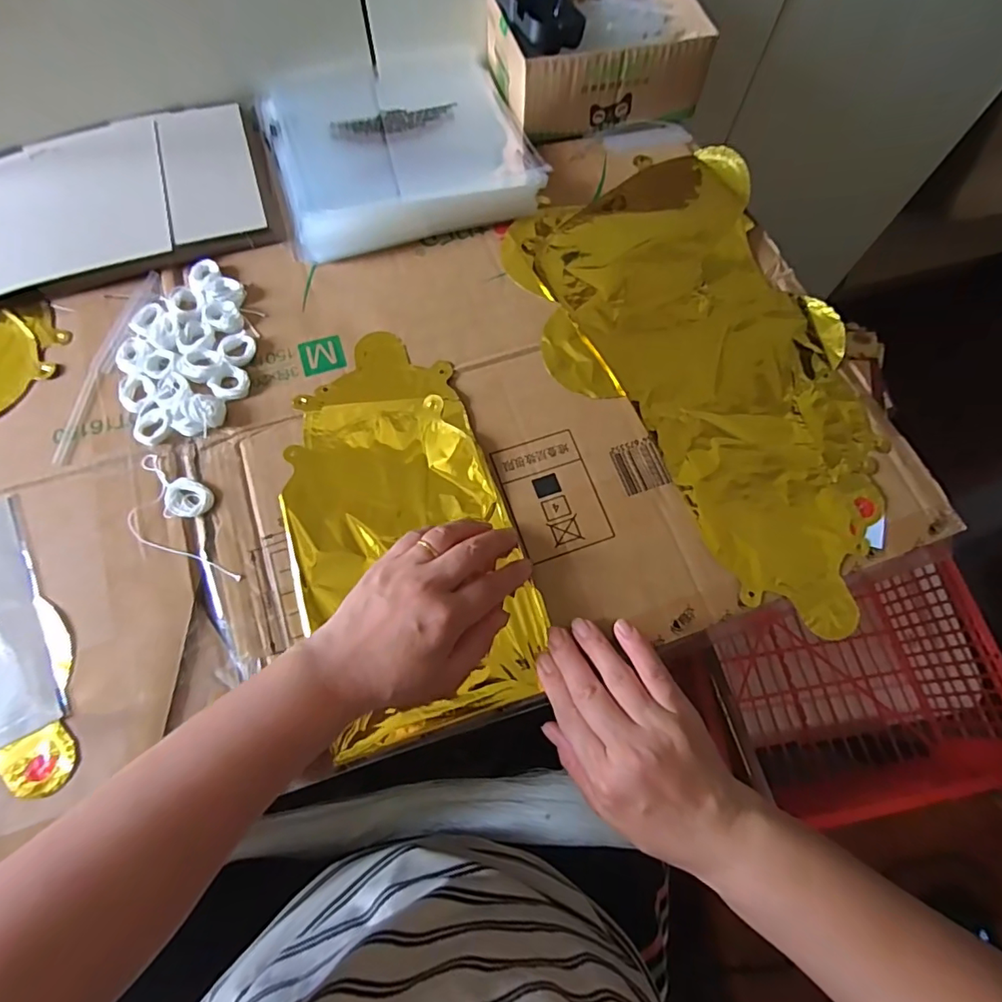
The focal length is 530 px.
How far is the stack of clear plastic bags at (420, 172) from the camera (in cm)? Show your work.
Endpoints: (279, 181), (518, 126)
Actual size: about 23.2 cm
Size in the image = sqrt((518 - 279)^2 + (181 - 126)^2) = 245 px
Depth = focal length * actual size / size in the image = 530 * 23.2 / 245 = 50.2 cm
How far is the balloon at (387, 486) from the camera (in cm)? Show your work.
Endpoints: (368, 333), (504, 706)
Actual size: about 28.5 cm
Size in the image = sqrt((504 - 368)^2 + (706 - 333)^2) = 397 px
Depth = focal length * actual size / size in the image = 530 * 28.5 / 397 = 38.0 cm
